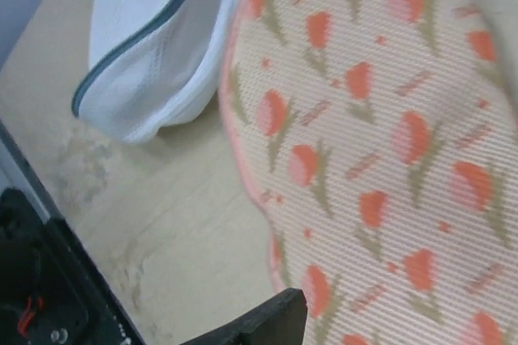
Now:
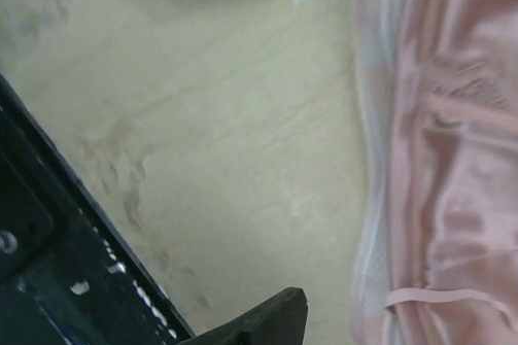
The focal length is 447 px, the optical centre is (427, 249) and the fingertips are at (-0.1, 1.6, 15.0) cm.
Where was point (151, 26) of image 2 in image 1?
[147, 178]
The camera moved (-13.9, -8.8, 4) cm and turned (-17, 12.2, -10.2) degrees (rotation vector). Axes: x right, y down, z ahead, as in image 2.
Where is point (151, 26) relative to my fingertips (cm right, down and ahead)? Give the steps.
In image 1: (147, 178)
Lens distortion: small
Without the rotation = (147, 178) rotated by (17, -12.2, 10.2) degrees = (-24, -78)
Parallax in x = -24 − 151 = -175 px
Pixels from centre = -24 − 427 = -451 px
Depth = (focal length × move right − pixels from centre × move ahead) ÷ parallax = (447 × (-13.9) − (-451) × 4) ÷ (-175) = (-6213.3 − (-1804)) ÷ (-175) = -4409.3 ÷ (-175) = 25.2 cm
Right of the camera ≈ -15.8 cm
Down from the camera ≈ -12.8 cm
From the fingertips = (right, down, depth) − fingertips = (-15.8, -12.8, 25.2) − (-0.1, 1.6, 15.0) = (-15.7, -14.4, 10.2) cm
Would the fingertips close on that exact spot? no
